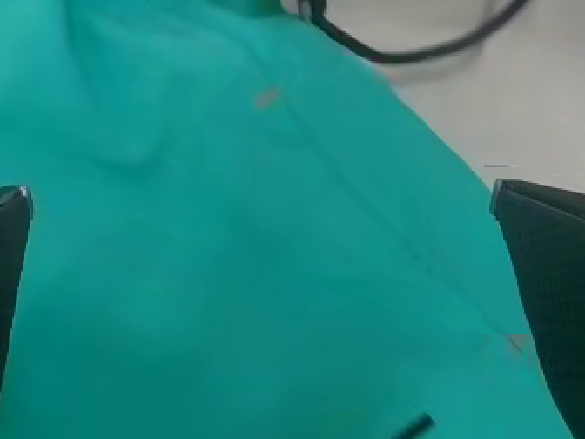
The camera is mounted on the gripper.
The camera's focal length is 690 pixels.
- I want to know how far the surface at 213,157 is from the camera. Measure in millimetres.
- 206 mm.
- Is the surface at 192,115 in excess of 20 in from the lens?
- No.
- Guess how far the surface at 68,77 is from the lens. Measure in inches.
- 7.7 in.
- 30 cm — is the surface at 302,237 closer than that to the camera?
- Yes.
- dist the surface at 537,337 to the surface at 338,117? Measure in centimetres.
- 13.1 cm.
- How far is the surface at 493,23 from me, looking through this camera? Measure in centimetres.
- 31.0 cm.
